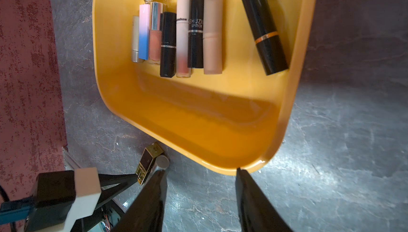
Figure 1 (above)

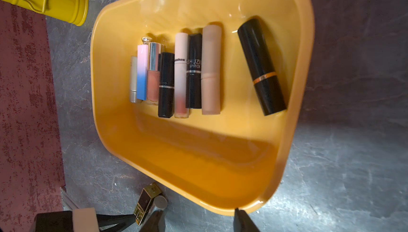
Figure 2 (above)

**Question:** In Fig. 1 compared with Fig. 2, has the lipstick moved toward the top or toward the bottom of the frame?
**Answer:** Toward the top

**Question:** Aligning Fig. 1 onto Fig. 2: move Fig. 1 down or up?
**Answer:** Down

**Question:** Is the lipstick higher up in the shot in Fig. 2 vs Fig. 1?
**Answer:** No

